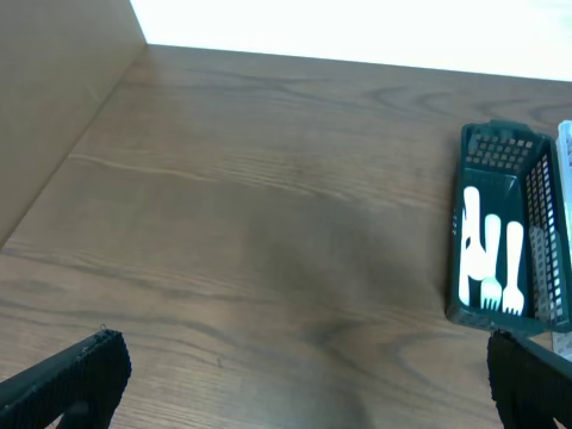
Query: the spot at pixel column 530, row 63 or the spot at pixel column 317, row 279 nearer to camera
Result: The spot at pixel column 317, row 279 sits closer.
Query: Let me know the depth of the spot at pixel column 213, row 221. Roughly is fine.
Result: The spot at pixel column 213, row 221 sits about 60 centimetres away.
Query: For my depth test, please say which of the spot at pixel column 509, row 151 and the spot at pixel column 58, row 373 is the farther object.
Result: The spot at pixel column 509, row 151 sits farther back.
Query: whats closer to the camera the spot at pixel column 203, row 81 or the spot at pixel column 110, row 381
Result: I'd say the spot at pixel column 110, row 381.
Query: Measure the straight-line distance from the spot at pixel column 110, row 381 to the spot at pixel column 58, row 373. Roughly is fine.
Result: 2 centimetres
